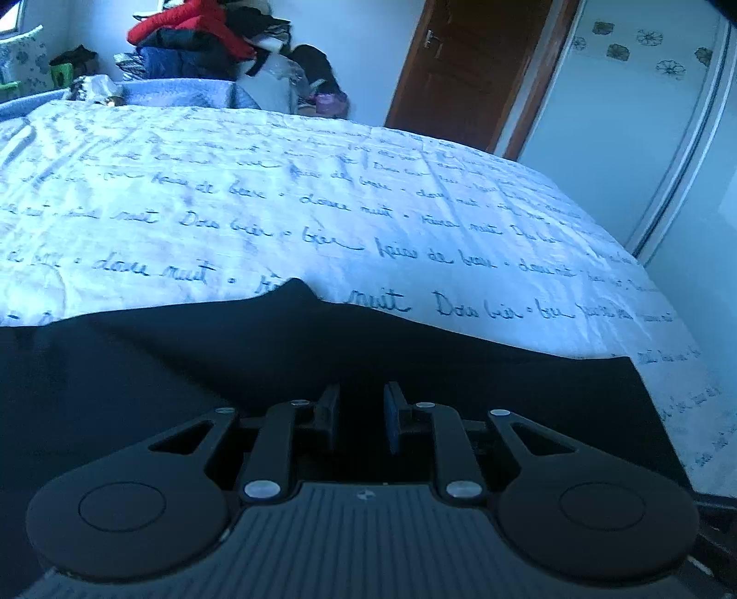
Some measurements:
Q: Is the distance from the camera to the spot at pixel [271, 317] smaller than the distance from the camera to the spot at pixel [419, 45]?
A: yep
Q: Is the distance from the camera to the spot at pixel [612, 112] smaller than the distance from the camera to the spot at pixel [409, 234]?
A: nope
Q: Is the distance from the camera to the spot at pixel [449, 376] smaller than the distance from the camera to the spot at pixel [191, 235]?
A: yep
Q: Give an estimate of the distance between the spot at pixel [394, 220] and the spot at pixel [191, 235]. Roughly is fine.
A: 19 centimeters
Q: Depth to the spot at pixel [394, 220], please. Roughly is fine.
A: 33 centimeters
